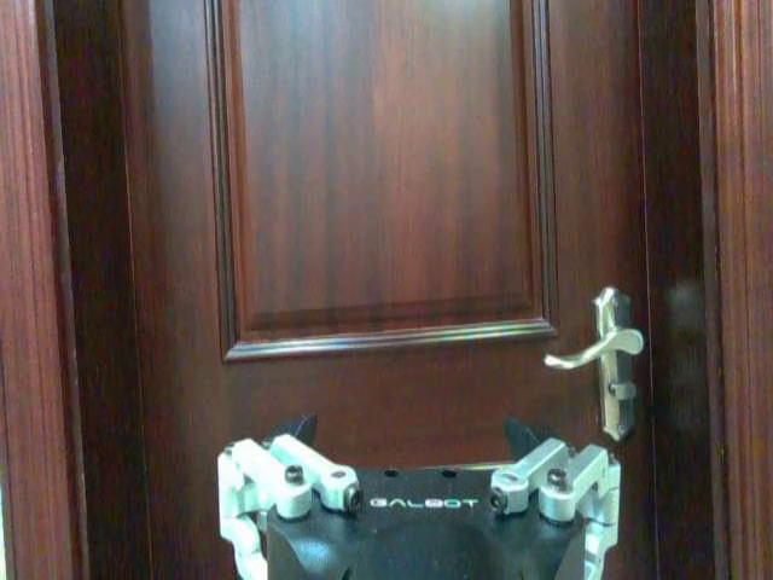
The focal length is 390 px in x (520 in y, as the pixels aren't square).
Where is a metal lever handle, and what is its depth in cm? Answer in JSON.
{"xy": [621, 338], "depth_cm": 45.4}
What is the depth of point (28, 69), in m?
0.42
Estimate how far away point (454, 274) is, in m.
0.51
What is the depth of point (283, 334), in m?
0.52
